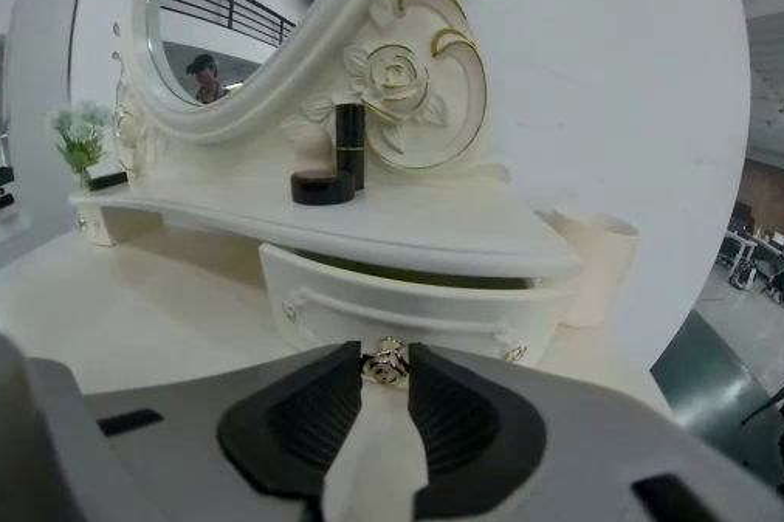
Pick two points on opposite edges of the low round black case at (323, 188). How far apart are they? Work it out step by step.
True size: about 4.8 cm
Endpoints: (290, 188), (354, 188)
Size in the image = 354 - 290 = 64 px
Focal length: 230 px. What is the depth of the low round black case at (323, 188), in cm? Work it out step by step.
Depth = focal length * true size / size in the image = 230 * 4.8 / 64 = 17.2 cm
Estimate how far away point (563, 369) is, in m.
0.13
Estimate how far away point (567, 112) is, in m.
0.18
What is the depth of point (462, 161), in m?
0.22
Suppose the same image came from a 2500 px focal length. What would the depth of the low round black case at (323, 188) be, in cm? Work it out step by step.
Depth = focal length * true size / size in the image = 2500 * 4.8 / 64 = 187.5 cm
